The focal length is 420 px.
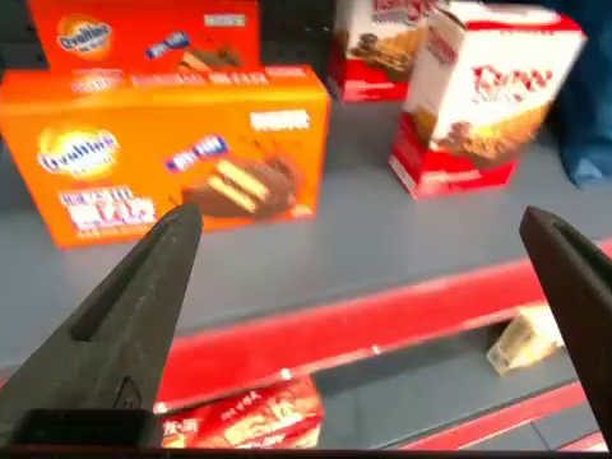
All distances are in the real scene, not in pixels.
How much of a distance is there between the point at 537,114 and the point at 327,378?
0.493 metres

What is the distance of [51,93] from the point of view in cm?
23.4

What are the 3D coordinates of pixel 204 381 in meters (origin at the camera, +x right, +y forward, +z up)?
(-0.060, 0.254, -0.090)

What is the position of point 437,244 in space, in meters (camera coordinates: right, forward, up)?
(0.100, 0.311, -0.011)

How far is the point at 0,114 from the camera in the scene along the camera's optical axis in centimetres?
22.4

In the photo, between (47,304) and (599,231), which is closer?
(47,304)

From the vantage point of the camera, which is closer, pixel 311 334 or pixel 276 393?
pixel 311 334

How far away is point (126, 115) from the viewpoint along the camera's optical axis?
0.790 ft

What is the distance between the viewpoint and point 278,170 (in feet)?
0.947

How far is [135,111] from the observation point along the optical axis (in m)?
0.240

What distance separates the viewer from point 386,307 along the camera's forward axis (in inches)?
11.00

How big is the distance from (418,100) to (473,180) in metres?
0.088

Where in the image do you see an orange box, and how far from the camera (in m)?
(158, 147), 0.258 m

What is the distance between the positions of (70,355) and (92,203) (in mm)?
224

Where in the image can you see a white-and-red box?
(488, 96)

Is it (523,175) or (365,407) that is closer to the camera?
(523,175)

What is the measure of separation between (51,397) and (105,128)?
0.681 ft

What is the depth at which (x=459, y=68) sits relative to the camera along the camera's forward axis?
0.273 meters

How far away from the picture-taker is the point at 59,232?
11.09 inches
